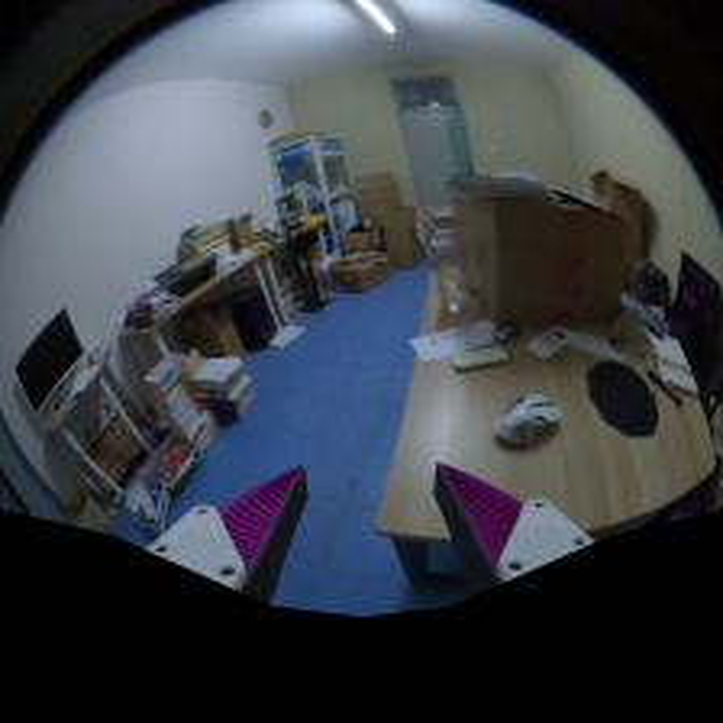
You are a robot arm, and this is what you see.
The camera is 14.5 in above the work surface.
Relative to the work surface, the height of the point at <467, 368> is 0.0 in.
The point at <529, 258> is 7.0 in above the work surface.
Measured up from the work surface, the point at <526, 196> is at 12.5 in.
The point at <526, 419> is 1.6 in above the work surface.
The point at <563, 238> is 9.0 in above the work surface.
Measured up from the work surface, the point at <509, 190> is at 12.9 in.
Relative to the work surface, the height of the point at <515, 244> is 8.2 in.
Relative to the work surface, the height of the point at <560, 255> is 7.4 in.
